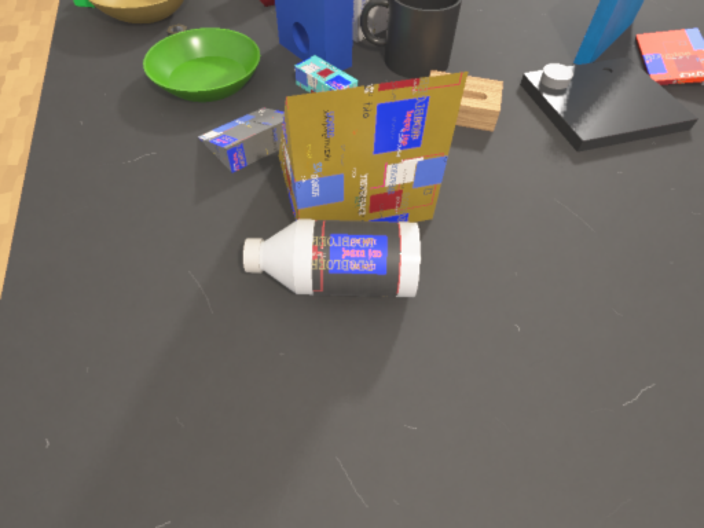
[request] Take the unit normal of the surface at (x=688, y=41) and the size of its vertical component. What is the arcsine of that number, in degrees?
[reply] 76 deg
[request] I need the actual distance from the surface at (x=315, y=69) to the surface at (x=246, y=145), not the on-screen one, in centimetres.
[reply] 16.0 cm
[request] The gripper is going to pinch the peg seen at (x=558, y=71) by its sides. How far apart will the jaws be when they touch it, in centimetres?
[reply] 3.7 cm
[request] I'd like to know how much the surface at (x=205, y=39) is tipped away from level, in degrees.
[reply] 56 deg
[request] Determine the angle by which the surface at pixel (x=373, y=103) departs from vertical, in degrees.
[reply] 0 deg
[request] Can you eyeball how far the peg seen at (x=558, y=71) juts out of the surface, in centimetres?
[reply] 1.3 cm
